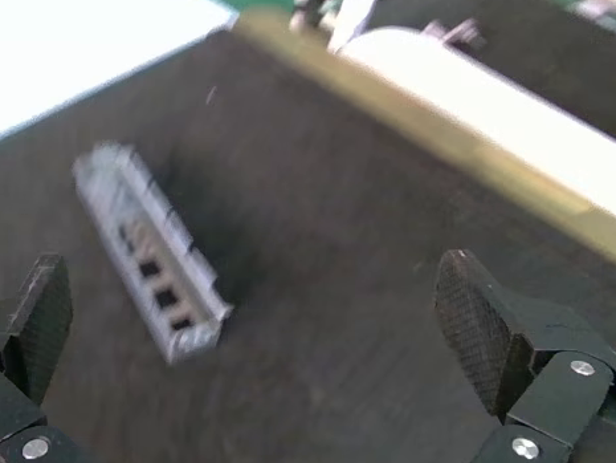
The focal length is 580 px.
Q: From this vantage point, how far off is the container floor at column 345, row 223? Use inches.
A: 14.4 in
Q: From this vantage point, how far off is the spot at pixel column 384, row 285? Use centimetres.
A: 34.6 cm
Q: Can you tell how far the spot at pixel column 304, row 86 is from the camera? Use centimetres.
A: 42.6 cm
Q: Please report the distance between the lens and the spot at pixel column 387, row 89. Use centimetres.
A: 43.1 cm
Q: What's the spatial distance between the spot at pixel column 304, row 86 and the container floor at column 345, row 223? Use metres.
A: 0.120 m
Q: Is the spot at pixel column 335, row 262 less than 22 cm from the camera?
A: Nope
